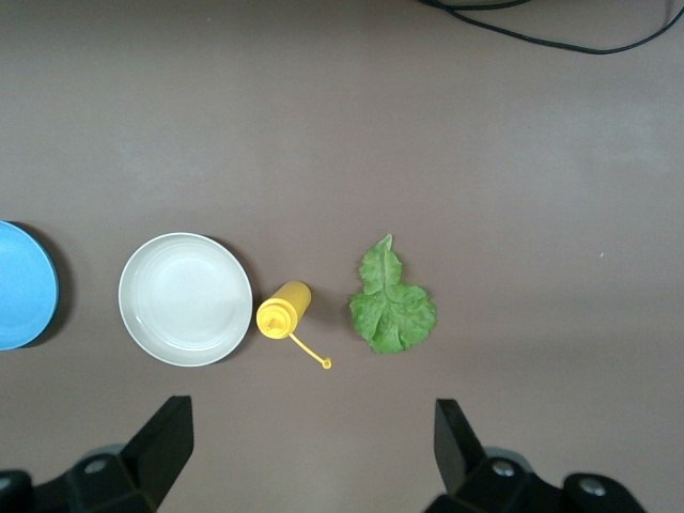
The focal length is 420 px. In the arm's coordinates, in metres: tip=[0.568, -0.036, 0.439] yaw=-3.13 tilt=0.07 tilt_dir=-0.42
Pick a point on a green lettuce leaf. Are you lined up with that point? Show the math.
Green lettuce leaf: at (392, 312)
Where the gripper would land: (352, 272)
Error right in the picture ≈ 0.056 m
Error up in the picture ≈ -0.056 m
Picture right, in the arm's axes = (cos(yaw), sin(yaw)) = (cos(-3.13), sin(-3.13)) = (-1.000, -0.012)
Picture up, in the arm's axes = (-sin(yaw), cos(yaw)) = (0.012, -1.000)
Move = error right × picture right + error up × picture up = 0.056 × (-1.000, -0.012) + (-0.056) × (0.012, -1.000) = (-0.057, 0.055) m
New position = tip + move = (0.568, -0.036) + (-0.057, 0.055) = (0.511, 0.019) m
Length of the move = √((-0.057)² + 0.055²) = 0.079 m
Lined up (within 0.02 m)? 0.079 ≥ 0.02, so no
